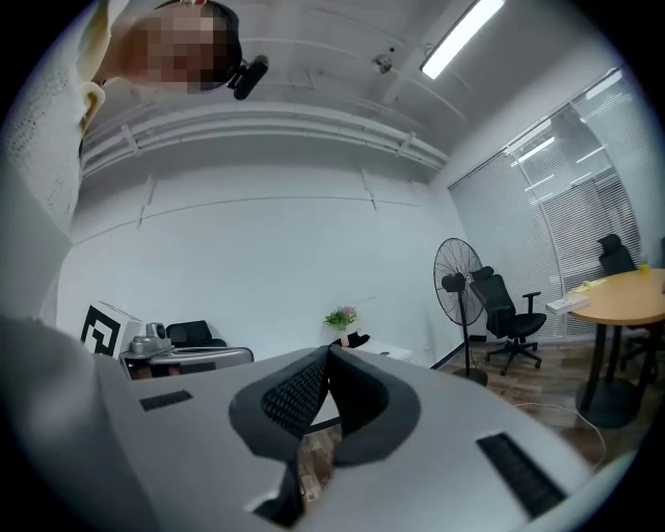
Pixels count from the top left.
What's the depth to the plant at x=340, y=318? Answer: 44.9 inches.
What's the depth to point x=390, y=239? Answer: 64.2 inches.
What's the depth to point x=211, y=250? Answer: 41.2 inches.
What's the depth to point x=324, y=294? Answer: 49.8 inches.
What's the depth to point x=193, y=342? Answer: 31.2 inches.
What's the depth to point x=250, y=191? Answer: 49.5 inches.
